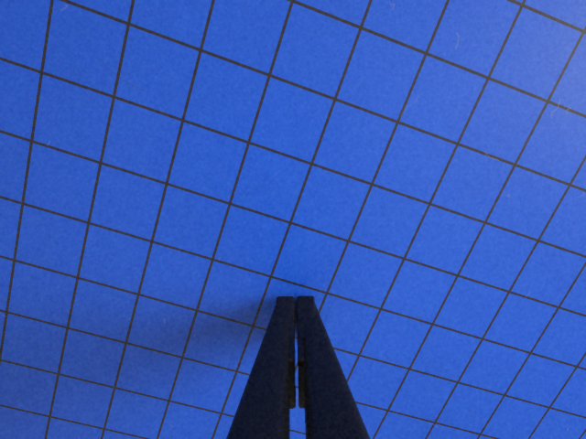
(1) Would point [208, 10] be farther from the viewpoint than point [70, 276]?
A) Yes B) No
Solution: B) No
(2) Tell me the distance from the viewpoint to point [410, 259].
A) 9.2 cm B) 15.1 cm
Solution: B) 15.1 cm
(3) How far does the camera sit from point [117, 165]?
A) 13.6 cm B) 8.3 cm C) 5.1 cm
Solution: A) 13.6 cm
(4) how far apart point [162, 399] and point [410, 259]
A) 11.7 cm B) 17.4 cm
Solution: A) 11.7 cm
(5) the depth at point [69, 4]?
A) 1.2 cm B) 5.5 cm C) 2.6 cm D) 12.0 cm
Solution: D) 12.0 cm
